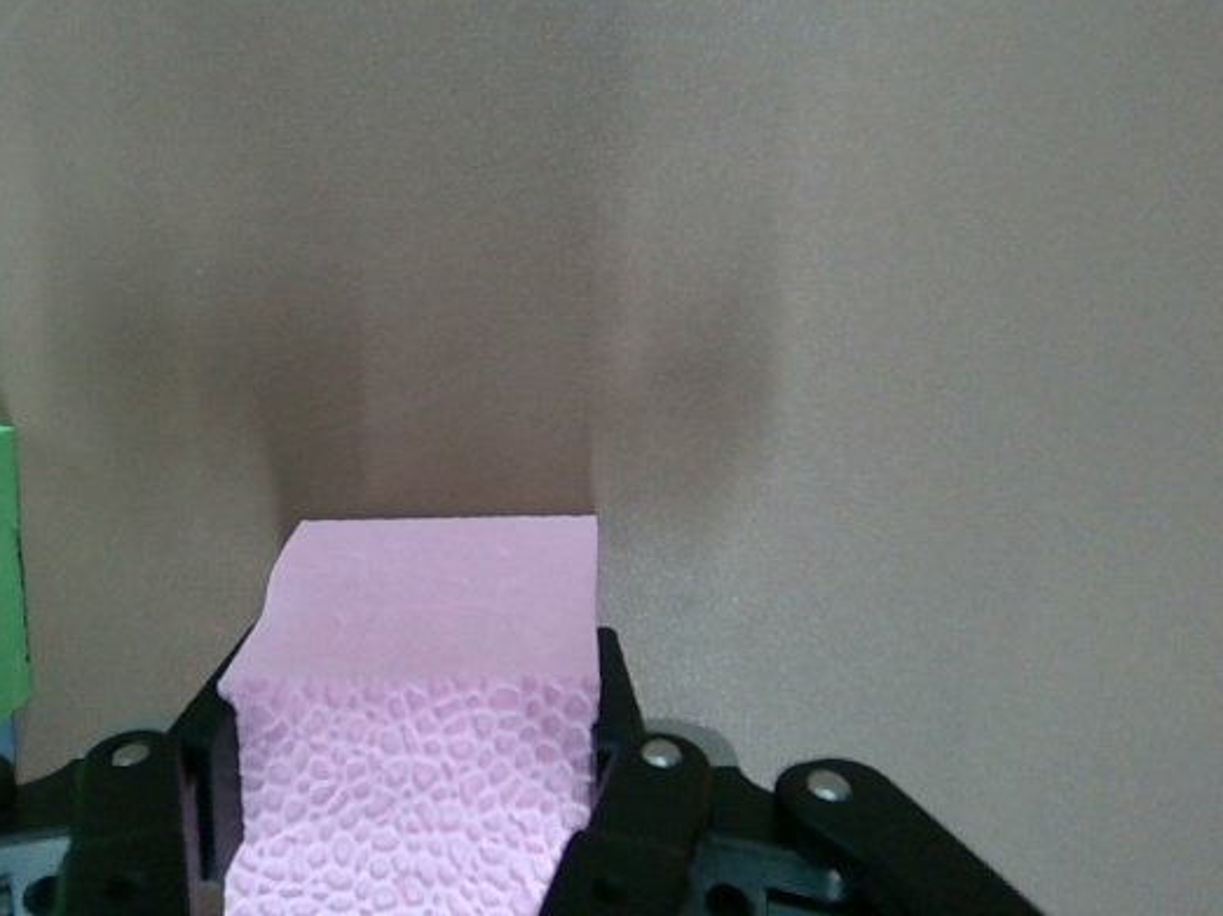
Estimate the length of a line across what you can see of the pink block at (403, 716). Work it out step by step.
Real span ≈ 5.1 cm
Edge pixels: (237, 716), (593, 716)
Span in the image = 593 − 237 = 356 px
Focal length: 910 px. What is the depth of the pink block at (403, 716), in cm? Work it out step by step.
Distance = focal length × real span ÷ span in the image = 910 × 5.1 ÷ 356 = 13.0 cm
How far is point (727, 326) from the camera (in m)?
0.17
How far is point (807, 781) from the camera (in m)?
0.11
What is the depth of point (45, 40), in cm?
17.8
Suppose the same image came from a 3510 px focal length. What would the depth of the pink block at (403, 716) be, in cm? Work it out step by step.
Distance = focal length × real span ÷ span in the image = 3510 × 5.1 ÷ 356 = 50.3 cm
